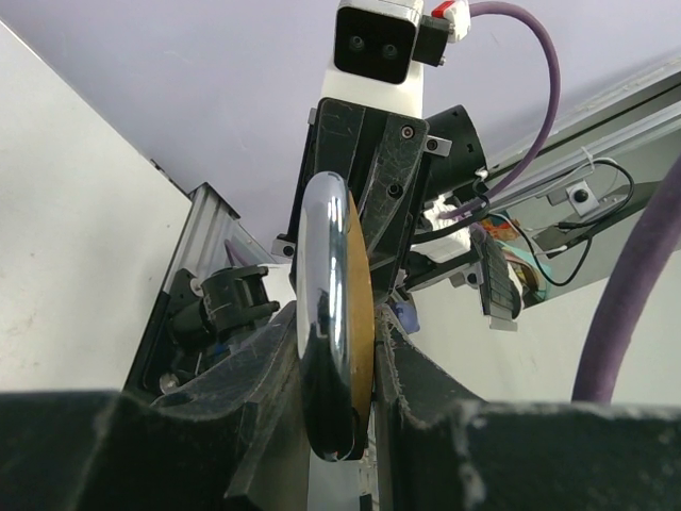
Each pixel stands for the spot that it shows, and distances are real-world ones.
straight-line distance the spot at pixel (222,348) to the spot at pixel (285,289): 11.5 centimetres
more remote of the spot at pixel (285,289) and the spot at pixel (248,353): The spot at pixel (285,289)
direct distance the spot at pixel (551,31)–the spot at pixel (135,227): 70.8 centimetres
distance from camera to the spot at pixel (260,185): 85.6 centimetres
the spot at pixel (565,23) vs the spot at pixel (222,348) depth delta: 12.9 centimetres
